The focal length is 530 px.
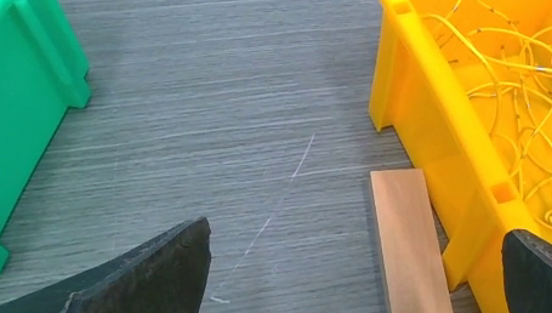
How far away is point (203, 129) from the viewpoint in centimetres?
27.6

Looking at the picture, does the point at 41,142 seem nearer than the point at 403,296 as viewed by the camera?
No

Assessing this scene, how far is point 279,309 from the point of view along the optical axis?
0.220m

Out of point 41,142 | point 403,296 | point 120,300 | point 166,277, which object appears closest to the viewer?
point 120,300

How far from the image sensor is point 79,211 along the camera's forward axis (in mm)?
253

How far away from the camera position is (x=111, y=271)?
11.1cm

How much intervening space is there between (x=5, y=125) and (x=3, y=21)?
0.042 m

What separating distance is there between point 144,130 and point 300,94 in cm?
8.1

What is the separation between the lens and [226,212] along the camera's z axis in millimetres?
248

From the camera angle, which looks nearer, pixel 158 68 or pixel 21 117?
pixel 21 117

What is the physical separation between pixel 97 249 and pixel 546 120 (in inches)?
9.03

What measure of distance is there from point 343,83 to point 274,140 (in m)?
0.053

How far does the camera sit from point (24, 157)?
9.95 inches

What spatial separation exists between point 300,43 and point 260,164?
86 millimetres

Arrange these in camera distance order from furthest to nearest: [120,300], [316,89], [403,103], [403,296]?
[316,89]
[403,103]
[403,296]
[120,300]

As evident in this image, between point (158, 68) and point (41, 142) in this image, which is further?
point (158, 68)

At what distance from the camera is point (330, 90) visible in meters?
0.286

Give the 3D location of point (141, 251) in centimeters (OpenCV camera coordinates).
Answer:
(-2.9, 2.1, 12.3)

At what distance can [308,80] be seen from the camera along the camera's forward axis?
0.954ft

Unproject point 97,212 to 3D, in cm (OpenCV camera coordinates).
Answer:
(-7.9, 2.6, 25.2)

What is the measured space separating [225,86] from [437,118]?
0.127 m

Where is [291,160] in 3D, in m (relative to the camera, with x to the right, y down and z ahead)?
(0.009, 0.002, 0.262)

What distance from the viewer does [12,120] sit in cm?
23.8
